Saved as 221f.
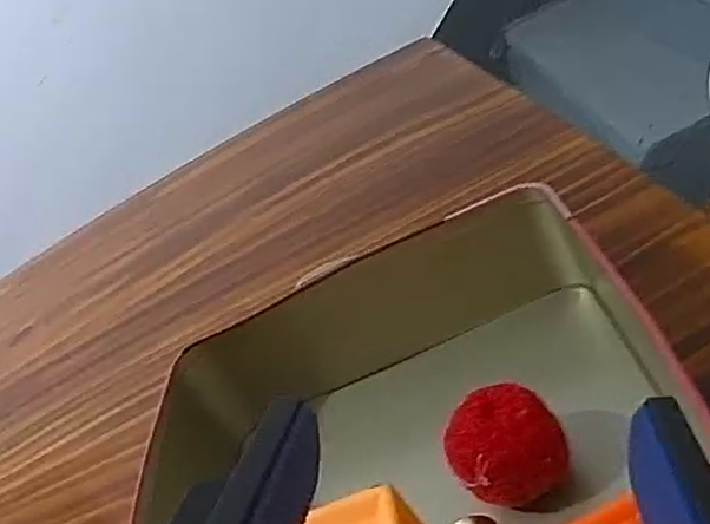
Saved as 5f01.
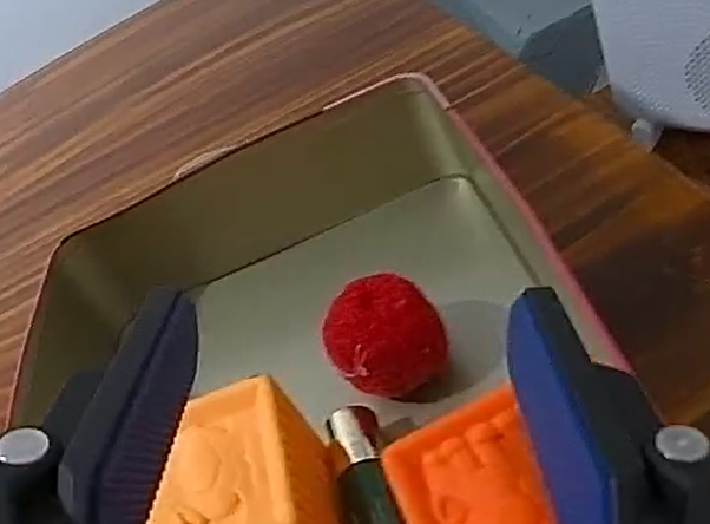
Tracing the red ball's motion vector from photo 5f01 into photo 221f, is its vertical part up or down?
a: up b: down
b
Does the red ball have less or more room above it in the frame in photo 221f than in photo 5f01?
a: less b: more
b
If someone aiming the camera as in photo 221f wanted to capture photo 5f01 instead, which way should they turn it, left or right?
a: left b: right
b
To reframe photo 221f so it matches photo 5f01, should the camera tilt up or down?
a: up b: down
b
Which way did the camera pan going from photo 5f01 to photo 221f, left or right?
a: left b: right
a
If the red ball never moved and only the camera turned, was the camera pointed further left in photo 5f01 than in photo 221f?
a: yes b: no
b
